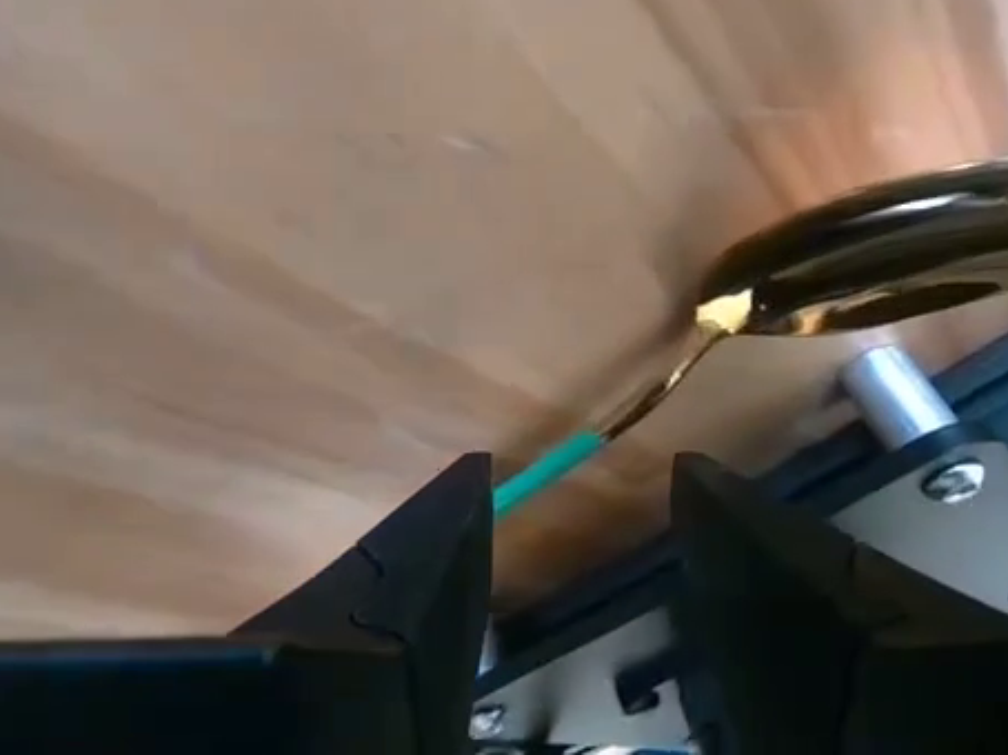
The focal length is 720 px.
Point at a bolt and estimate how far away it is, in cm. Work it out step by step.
Position in the image: (955, 478)
Opposite edges: (924, 493), (985, 473)
Apparent span = sqrt((985 - 924)^2 + (493 - 473)^2) = 64 px
Physical span ≈ 1.0 cm
Distance = focal length * physical span / apparent span = 720 * 1.0 / 64 = 11.2 cm
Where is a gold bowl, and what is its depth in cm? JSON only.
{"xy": [933, 232], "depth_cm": 8.2}
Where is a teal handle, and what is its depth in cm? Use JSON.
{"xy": [545, 471], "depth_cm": 12.6}
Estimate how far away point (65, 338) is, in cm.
8.2
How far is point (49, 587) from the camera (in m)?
0.119
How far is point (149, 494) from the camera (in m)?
0.107
